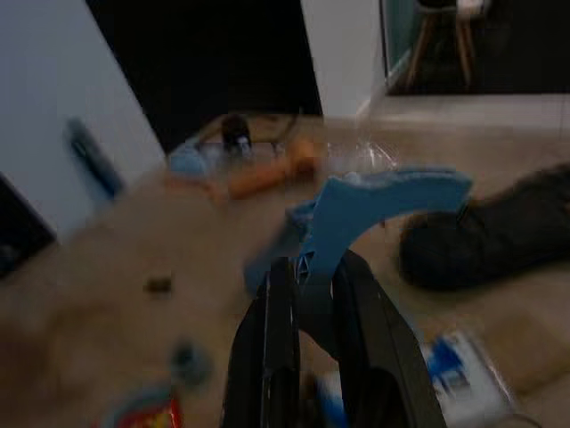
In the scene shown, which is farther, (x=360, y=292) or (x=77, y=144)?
(x=77, y=144)

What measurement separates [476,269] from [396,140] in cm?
25.3

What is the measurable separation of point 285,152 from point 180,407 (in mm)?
340

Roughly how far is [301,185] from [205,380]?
25.0cm

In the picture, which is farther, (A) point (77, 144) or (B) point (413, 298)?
(A) point (77, 144)

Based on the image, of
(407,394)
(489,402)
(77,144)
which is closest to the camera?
(407,394)

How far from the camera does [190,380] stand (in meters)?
0.263

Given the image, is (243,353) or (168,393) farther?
(168,393)

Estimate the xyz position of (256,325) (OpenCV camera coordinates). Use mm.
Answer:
(-7, 26, 80)

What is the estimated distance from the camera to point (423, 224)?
0.298m

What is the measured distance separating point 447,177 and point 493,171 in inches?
13.37

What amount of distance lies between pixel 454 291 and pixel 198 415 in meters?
0.207

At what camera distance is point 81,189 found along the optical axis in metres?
0.816

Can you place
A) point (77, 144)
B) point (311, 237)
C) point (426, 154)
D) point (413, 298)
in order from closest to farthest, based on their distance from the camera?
point (311, 237) → point (413, 298) → point (426, 154) → point (77, 144)

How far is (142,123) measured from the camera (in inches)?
35.07

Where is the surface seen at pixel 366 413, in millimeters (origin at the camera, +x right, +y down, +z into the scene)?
(16, 39, 69)

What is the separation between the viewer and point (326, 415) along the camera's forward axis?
0.218 metres

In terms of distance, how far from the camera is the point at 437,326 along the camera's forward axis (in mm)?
260

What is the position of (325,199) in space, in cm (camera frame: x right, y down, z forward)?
(1.0, -0.2, 8.9)

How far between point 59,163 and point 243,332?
856 mm

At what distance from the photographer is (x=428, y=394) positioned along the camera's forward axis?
0.063m

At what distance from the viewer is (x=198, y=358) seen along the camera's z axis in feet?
0.887

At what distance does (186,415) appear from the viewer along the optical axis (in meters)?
0.247
